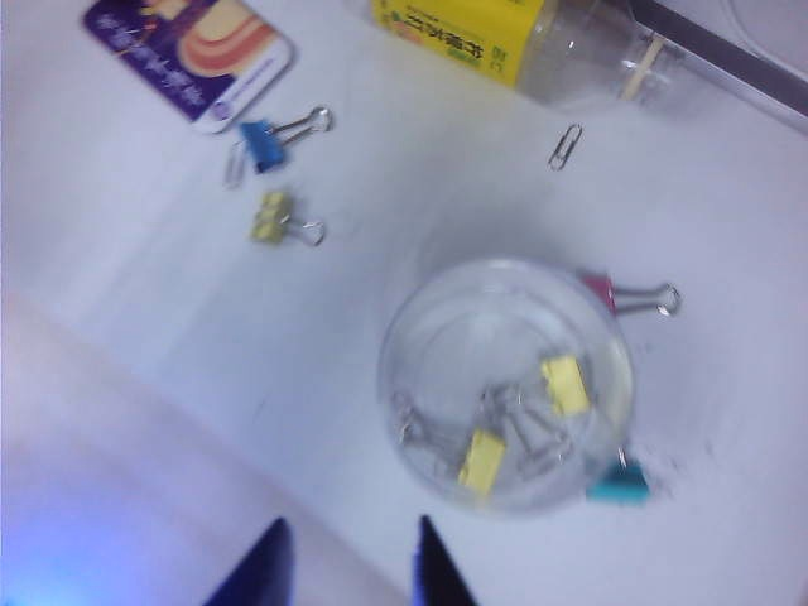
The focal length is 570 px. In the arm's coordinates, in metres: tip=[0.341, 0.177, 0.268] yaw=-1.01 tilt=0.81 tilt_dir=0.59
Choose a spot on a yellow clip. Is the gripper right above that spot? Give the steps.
Yellow clip: at (486, 448)
Where the gripper would land: (407, 476)
Error right in the image ≈ 0.038 m
Error up in the image ≈ 0.014 m
Image right, in the arm's axes = (cos(yaw), sin(yaw)) = (cos(-1.01), sin(-1.01)) = (0.532, -0.847)
Image up, in the arm's axes = (-sin(yaw), cos(yaw)) = (0.847, 0.532)
Move = error right · image right + error up · image up = 0.038 · (0.532, -0.847) + 0.014 · (0.847, 0.532) = (0.032, -0.025) m
Goal = tip + move = (0.341, 0.177) + (0.032, -0.025) = (0.373, 0.152) m
Distance to move = √(0.032² + (-0.025)²) = 0.041 m
Lined up (within 0.02 m)? 0.041 ≥ 0.02, so no
